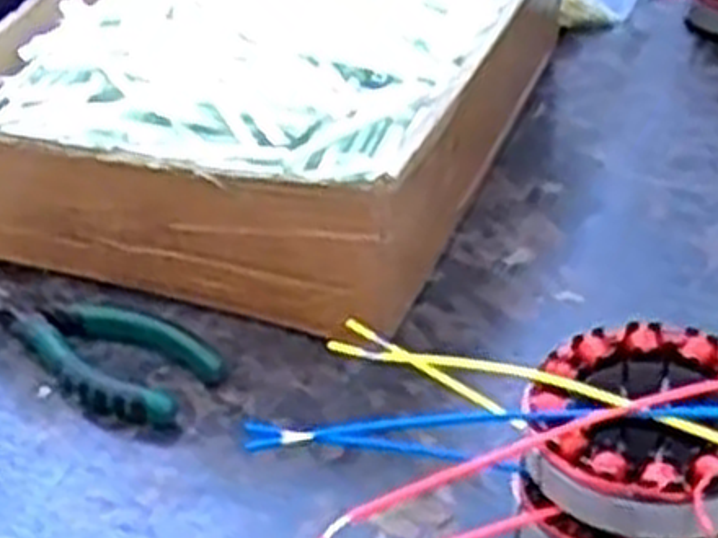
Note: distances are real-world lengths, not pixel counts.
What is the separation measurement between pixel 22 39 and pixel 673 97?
0.373m

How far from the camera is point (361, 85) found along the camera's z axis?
0.610 metres

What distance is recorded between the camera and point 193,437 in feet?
1.725

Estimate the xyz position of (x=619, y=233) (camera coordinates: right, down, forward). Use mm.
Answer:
(129, -18, 640)

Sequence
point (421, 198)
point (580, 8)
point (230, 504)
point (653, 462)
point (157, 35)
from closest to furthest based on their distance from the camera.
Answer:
1. point (653, 462)
2. point (230, 504)
3. point (421, 198)
4. point (157, 35)
5. point (580, 8)

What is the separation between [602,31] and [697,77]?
0.255 ft

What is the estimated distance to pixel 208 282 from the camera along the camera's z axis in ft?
1.917

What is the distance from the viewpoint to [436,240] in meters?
0.616

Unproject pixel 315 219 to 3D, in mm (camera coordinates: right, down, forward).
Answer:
(-18, -21, 529)

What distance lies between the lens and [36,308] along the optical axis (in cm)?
58.0

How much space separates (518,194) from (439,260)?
0.226 feet

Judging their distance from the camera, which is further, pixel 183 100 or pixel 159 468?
pixel 183 100

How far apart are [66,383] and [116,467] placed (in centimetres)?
5.2

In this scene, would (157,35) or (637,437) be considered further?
(157,35)

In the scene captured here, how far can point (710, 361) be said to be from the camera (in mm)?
469

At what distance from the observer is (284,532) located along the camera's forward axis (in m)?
0.485

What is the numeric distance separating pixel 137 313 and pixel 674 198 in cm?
28.5

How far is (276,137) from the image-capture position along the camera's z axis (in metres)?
0.554

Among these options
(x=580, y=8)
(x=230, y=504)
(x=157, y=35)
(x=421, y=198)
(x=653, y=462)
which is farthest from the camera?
(x=580, y=8)

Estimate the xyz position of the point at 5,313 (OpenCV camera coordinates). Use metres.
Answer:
(-0.162, 0.021, 0.576)

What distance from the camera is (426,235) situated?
60.2cm

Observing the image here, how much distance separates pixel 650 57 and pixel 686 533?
437 millimetres

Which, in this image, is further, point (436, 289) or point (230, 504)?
point (436, 289)
